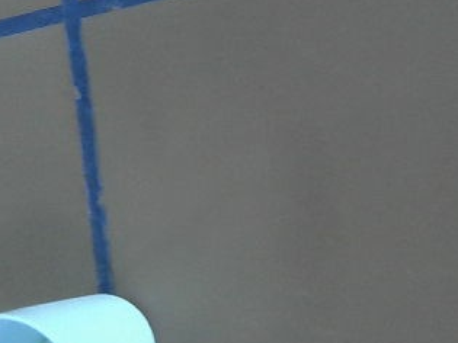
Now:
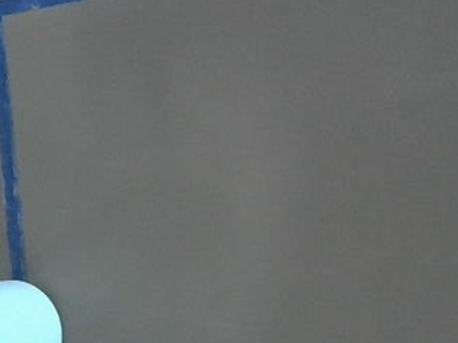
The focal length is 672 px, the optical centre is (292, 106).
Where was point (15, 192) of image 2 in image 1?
[100, 202]
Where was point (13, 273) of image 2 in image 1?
[101, 287]
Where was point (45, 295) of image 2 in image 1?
[137, 309]
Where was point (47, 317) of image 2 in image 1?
[140, 331]
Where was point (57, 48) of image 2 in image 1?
[140, 49]
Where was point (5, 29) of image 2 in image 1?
[84, 32]
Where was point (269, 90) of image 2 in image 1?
[372, 82]
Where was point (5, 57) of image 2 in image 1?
[85, 60]
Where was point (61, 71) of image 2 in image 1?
[146, 73]
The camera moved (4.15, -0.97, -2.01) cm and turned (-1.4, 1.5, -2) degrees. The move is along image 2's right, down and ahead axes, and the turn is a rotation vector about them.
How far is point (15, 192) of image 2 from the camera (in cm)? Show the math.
Same point in image 1: (100, 202)
Lens distortion: small
With the camera's turn undone = (100, 202) rotated by (1.4, -1.5, 2) degrees = (78, 179)
Parallax in x = 78 − 15 = 63 px
Pixels from centre = 78 − 292 = -214 px
Depth = (focal length × move right − pixels from centre × move ahead) ÷ parallax = (672 × 4.15 − (-214) × (-2.01)) ÷ 63 = (2788.8 − 430.14) ÷ 63 = 2358.66 ÷ 63 = 37.4 cm
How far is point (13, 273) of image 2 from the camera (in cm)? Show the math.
Same point in image 1: (101, 287)
Lens distortion: small
With the camera's turn undone = (101, 287) rotated by (1.4, -1.5, 2) degrees = (77, 264)
Parallax in x = 77 − 13 = 64 px
Pixels from centre = 77 − 292 = -215 px
Depth = (focal length × move right − pixels from centre × move ahead) ÷ parallax = (672 × 4.15 − (-215) × (-2.01)) ÷ 64 = (2788.8 − 432.15) ÷ 64 = 2356.65 ÷ 64 = 36.8 cm
